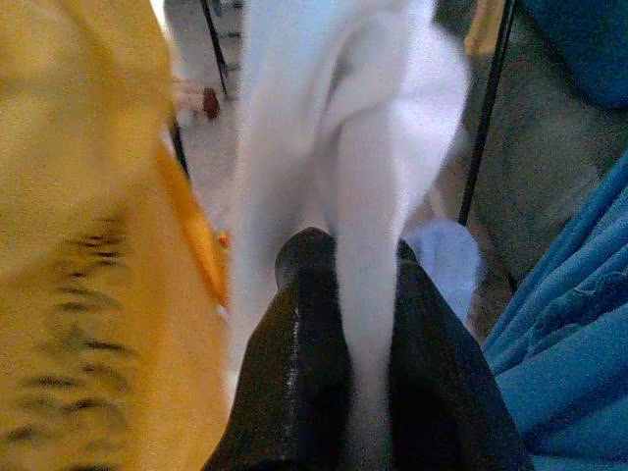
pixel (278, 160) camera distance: 8.9 cm
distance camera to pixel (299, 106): 8.0 cm
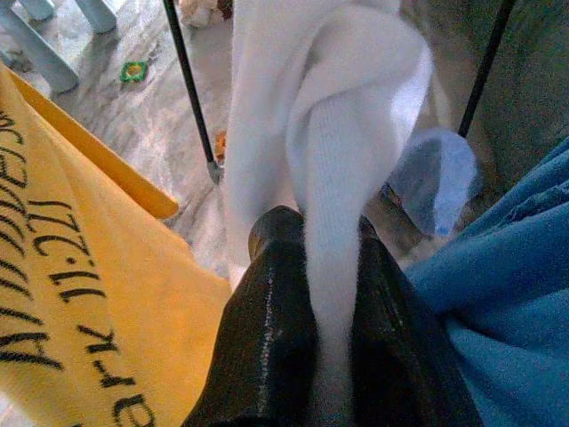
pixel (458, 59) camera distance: 95.5 cm
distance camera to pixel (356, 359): 5.8 cm
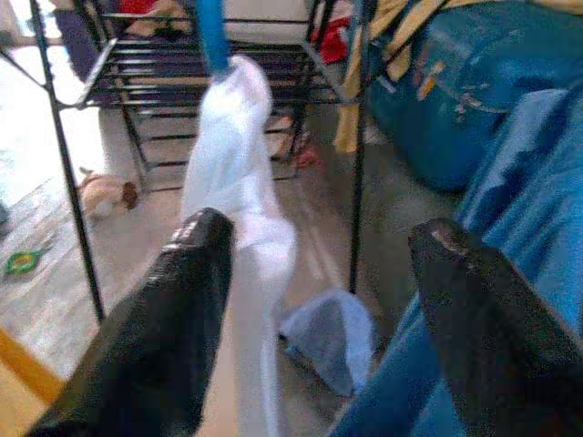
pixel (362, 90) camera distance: 70.2 cm
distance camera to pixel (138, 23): 152.3 cm
